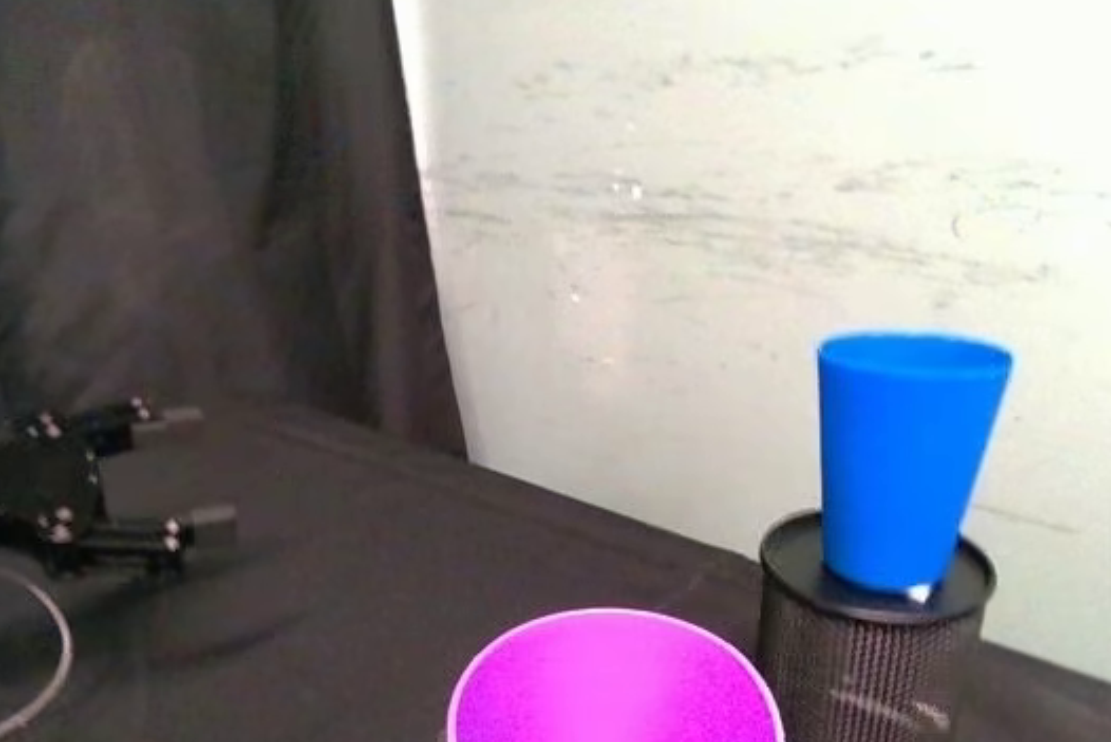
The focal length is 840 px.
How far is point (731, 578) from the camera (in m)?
0.49
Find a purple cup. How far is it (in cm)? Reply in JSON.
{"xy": [617, 736], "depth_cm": 16.5}
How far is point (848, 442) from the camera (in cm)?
28.3
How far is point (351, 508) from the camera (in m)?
0.60
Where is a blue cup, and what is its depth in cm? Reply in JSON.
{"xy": [909, 400], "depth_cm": 26.3}
